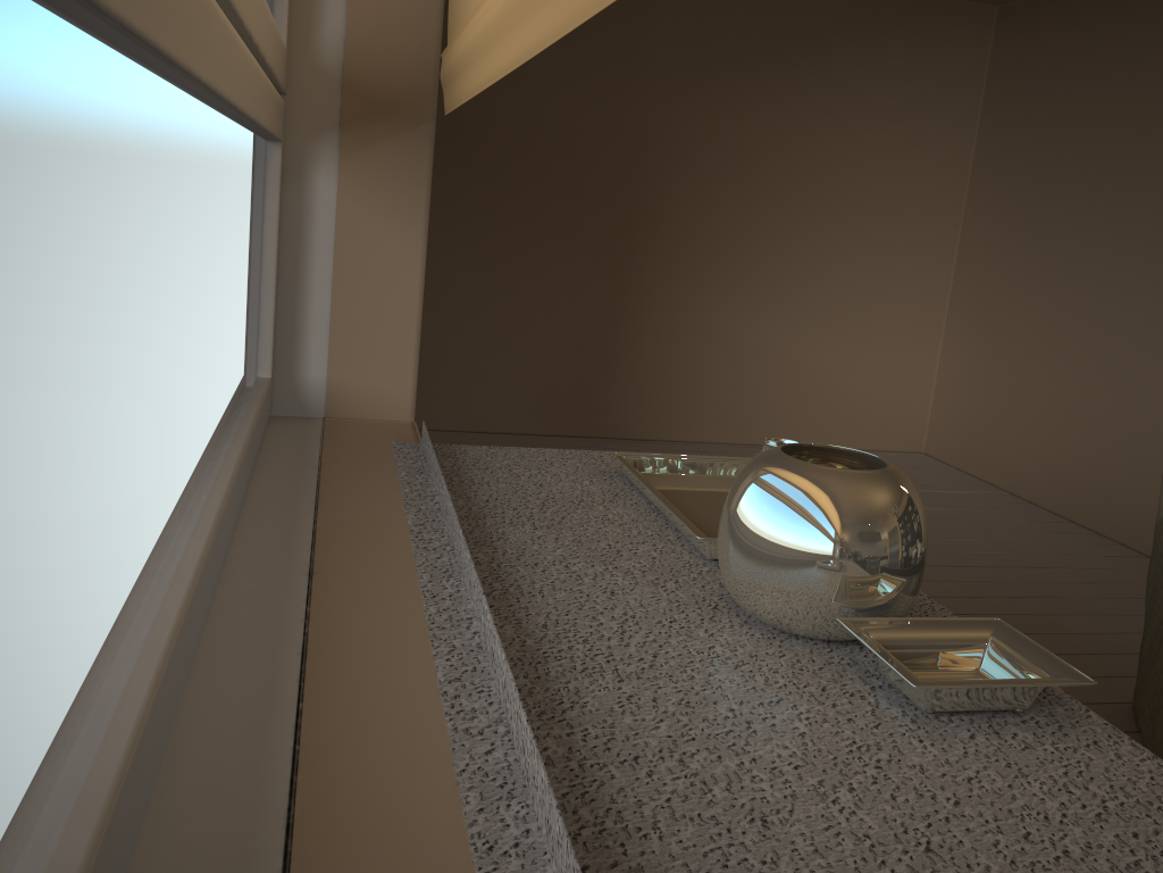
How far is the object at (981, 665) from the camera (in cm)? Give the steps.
Endpoints: (839, 619), (1094, 683)
Physical span ≈ 26.2 cm
Apparent span = √((1094 - 839)² + (683 - 619)²) = 263 px
Focal length ≈ 1010 px
Depth = focal length · physical span / apparent span = 1010 · 26.2 / 263 = 100.6 cm
